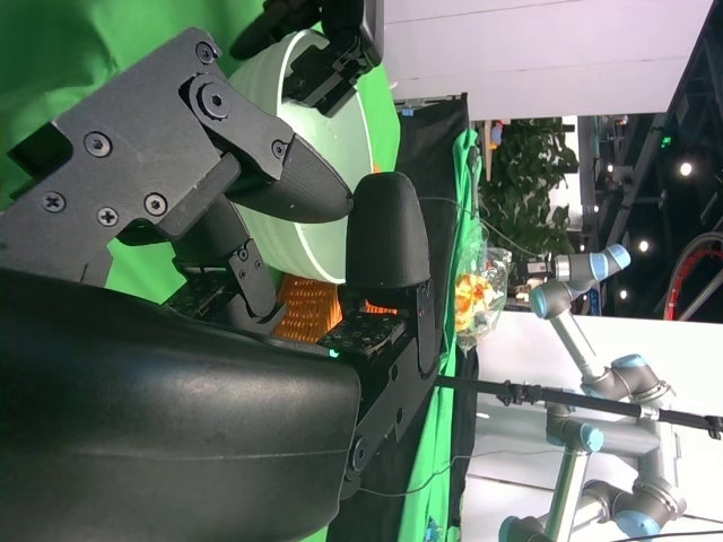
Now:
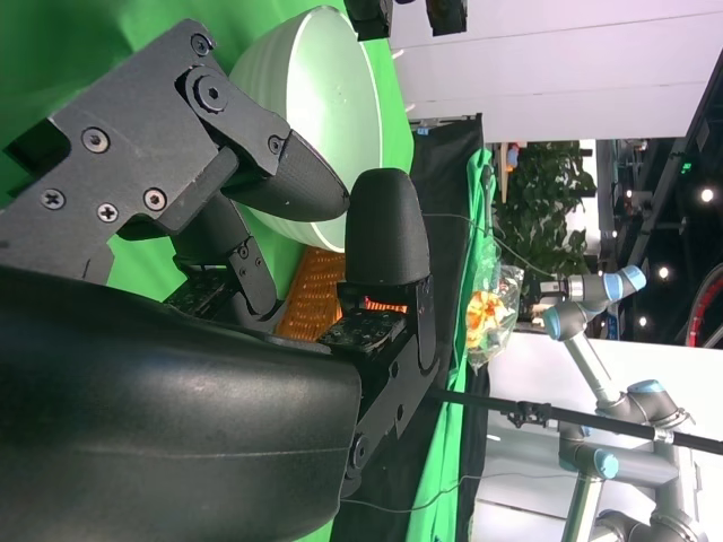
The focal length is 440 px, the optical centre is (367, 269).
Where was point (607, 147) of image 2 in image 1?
[588, 122]
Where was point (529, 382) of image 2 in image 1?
[516, 359]
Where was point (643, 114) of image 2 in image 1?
[625, 90]
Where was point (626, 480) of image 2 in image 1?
[610, 451]
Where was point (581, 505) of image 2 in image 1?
[568, 477]
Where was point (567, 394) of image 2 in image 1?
[553, 369]
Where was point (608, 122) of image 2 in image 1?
[592, 100]
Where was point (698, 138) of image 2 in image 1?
[678, 112]
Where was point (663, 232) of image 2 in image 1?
[643, 206]
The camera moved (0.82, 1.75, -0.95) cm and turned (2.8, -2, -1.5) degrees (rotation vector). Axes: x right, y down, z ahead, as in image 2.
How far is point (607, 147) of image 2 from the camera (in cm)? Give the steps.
Same point in image 1: (588, 122)
Lens distortion: small
Corrected for the turn = (588, 122) rotated by (-2.8, 2, 1.5) degrees = (608, 149)
Parallax in y = 149 − 147 = 2 px, too small to triangulate
Depth by eye ≈ 483.8 cm
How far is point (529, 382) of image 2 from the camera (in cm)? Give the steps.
Same point in image 1: (516, 359)
Lens distortion: small
Corrected for the turn = (516, 359) rotated by (-2.8, 2, 1.5) degrees = (532, 387)
Parallax in y = 387 − 382 = 5 px, too small to triangulate
Depth by eye ≈ 185.2 cm
